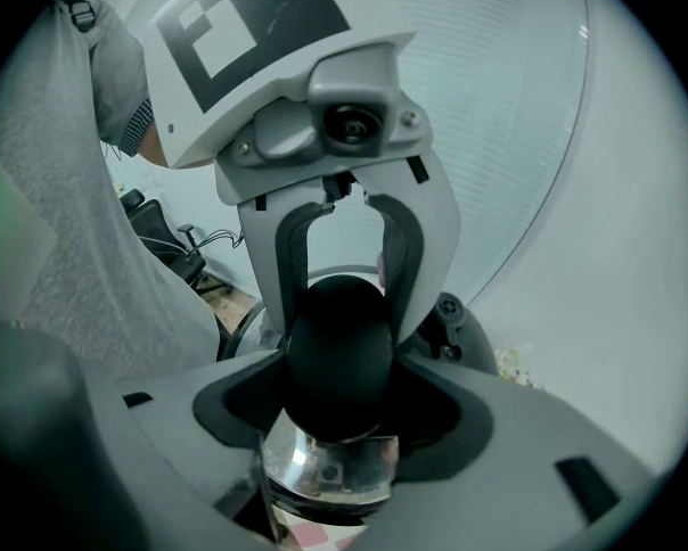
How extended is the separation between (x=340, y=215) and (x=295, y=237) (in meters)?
0.487

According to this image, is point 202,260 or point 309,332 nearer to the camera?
point 309,332

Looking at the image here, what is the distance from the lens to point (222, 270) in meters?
1.284

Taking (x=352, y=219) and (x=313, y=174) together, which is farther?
(x=352, y=219)

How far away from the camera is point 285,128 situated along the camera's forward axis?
0.058 m

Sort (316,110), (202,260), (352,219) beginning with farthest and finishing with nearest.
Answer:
(202,260), (352,219), (316,110)

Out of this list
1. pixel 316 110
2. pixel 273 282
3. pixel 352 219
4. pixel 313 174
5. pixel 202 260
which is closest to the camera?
pixel 316 110

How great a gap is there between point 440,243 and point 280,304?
0.345 ft

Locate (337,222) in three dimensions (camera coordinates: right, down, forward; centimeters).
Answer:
(-2.1, -18.4, 58.1)

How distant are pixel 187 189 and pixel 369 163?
1.240 m

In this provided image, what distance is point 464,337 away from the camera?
0.392 feet

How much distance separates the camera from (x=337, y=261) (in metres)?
0.710

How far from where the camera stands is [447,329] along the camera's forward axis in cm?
11.9

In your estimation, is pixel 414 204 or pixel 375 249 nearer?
pixel 414 204

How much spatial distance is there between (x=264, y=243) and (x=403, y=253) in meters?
0.085

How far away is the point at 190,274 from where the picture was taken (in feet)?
2.931

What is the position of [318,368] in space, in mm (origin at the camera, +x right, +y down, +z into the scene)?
(-12, 43, 75)

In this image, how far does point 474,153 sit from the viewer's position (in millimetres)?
301

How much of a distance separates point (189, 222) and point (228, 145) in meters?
1.442

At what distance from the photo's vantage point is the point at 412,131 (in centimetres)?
6.0

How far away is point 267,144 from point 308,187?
30mm

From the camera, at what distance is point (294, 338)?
86mm

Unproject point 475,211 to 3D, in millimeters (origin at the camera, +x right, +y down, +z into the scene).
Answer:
(365, -174, 395)
